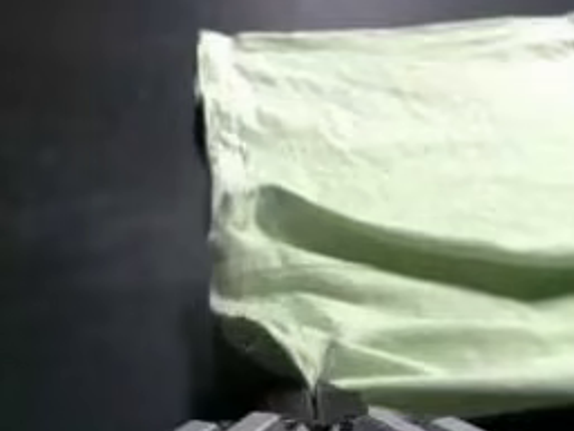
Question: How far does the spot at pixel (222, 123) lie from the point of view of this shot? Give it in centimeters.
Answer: That's 39.3cm.

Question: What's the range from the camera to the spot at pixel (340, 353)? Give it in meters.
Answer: About 0.258m.

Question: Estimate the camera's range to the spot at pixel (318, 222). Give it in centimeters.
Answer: It's roughly 31.4cm from the lens.

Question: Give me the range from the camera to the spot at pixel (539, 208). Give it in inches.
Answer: Maybe 13.1in.

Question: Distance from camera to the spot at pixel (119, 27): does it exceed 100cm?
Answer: No

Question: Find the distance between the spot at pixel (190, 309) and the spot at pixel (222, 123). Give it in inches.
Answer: Around 5.2in.

